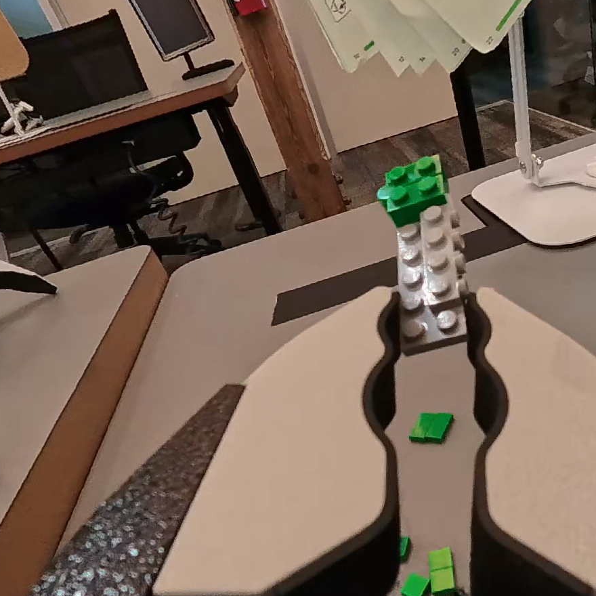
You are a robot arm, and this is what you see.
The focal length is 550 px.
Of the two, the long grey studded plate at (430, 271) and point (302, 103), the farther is point (302, 103).
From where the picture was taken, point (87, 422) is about 0.33 meters away.
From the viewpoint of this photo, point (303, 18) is 3.49 meters away.
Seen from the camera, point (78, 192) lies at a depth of 2.12 meters.
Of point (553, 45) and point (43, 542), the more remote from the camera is point (553, 45).
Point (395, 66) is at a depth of 0.33 meters.
